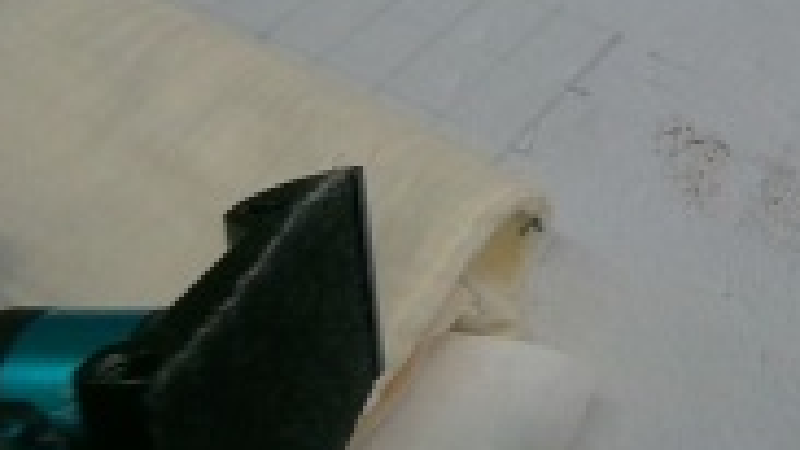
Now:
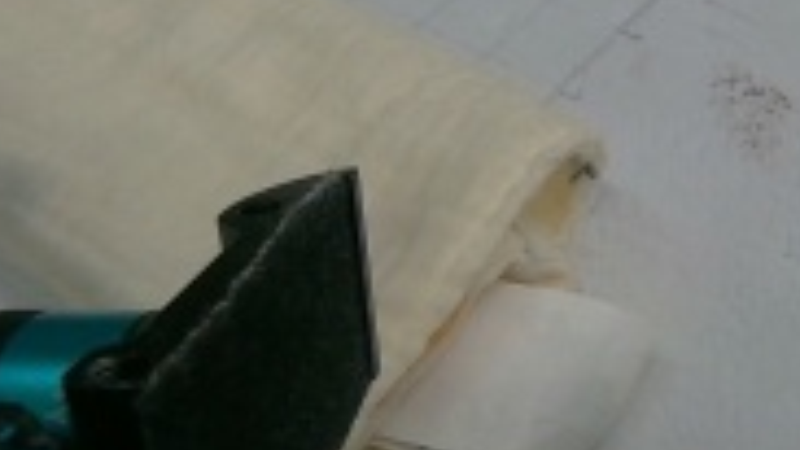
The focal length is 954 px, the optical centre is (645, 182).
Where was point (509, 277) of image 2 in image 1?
[459, 328]
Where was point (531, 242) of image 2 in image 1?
[479, 295]
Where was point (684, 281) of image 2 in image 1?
[628, 325]
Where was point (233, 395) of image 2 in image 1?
on the gripper
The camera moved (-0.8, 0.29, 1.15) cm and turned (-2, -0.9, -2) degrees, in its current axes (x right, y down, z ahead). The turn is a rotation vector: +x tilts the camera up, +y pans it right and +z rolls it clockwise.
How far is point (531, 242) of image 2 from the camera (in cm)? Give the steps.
Match in image 1: (479, 295)
Lens distortion: small
Corrected for the turn = (479, 295) rotated by (2, 0.9, 2) degrees = (492, 256)
Disparity in x = 492 - 531 = -39 px
Pixels from centre = 492 - 645 = -153 px
Depth = (focal length × move right - pixels from centre × move ahead) / disparity = (954 × (-0.8) - (-153) × 1.15) / (-39) = (-763.2 - (-175.95)) / (-39) = -587.25 / (-39) = 15.1 cm
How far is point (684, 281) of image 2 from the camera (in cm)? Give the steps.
Match in image 1: (628, 325)
Lens distortion: small
Corrected for the turn = (628, 325) rotated by (2, 0.9, 2) degrees = (639, 291)
Disparity in x = 639 - 684 = -45 px
Pixels from centre = 639 - 645 = -6 px
Depth = (focal length × move right - pixels from centre × move ahead) / disparity = (954 × (-0.8) - (-6) × 1.15) / (-45) = (-763.2 - (-6.9)) / (-45) = -756.3 / (-45) = 16.8 cm
